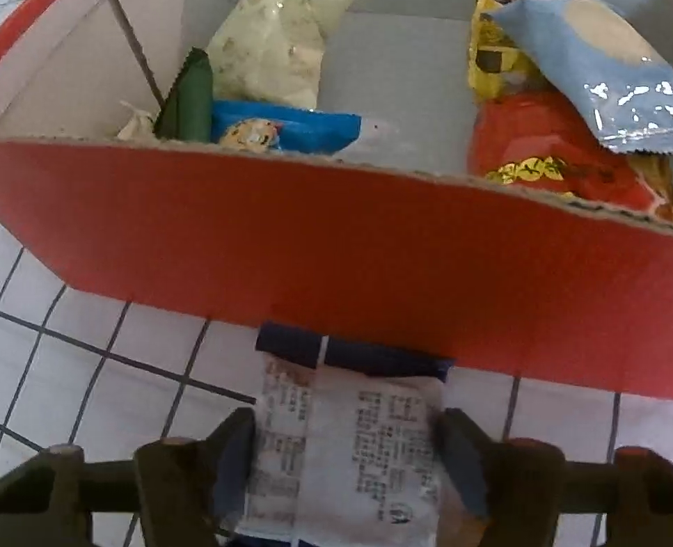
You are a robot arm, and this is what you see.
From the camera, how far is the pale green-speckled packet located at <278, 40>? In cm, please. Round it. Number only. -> 21
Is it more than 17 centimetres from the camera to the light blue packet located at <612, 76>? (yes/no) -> no
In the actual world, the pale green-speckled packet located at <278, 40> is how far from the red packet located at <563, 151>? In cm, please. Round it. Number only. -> 14
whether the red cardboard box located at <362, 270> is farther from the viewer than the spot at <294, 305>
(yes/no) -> no
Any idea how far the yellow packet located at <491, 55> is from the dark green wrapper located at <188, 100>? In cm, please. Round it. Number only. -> 12
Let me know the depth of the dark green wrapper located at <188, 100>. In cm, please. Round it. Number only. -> 20
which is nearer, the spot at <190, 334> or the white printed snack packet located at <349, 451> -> white printed snack packet located at <349, 451>
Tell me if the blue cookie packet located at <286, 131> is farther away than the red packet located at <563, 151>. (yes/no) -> yes
